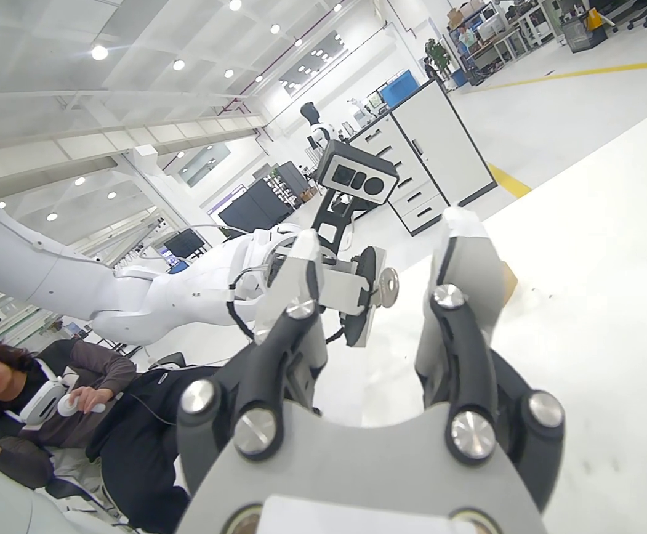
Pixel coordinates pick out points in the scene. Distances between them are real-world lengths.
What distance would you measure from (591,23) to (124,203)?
7012 millimetres

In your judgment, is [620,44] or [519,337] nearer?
[519,337]

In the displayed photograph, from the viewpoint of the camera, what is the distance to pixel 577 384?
0.700 ft

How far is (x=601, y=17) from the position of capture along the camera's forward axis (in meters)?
2.282

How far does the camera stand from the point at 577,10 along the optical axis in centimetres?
247.0

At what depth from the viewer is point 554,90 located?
7.913 feet

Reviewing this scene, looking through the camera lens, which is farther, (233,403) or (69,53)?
(69,53)

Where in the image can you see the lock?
(510, 279)

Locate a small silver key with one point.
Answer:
(388, 287)

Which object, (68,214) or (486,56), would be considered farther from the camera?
(68,214)

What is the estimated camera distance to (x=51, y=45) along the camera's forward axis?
2.827 meters

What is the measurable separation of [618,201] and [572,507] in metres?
0.323

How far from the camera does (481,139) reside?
108.81 inches

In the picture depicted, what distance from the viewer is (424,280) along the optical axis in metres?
0.473

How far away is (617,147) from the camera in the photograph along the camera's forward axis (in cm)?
34.9

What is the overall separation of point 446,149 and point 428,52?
422.3 centimetres

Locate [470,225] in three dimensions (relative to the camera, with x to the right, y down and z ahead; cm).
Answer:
(4.8, -1.4, 9.0)

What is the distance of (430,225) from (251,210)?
9.746 ft

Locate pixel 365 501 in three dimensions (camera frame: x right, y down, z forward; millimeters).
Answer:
(7, 40, 53)
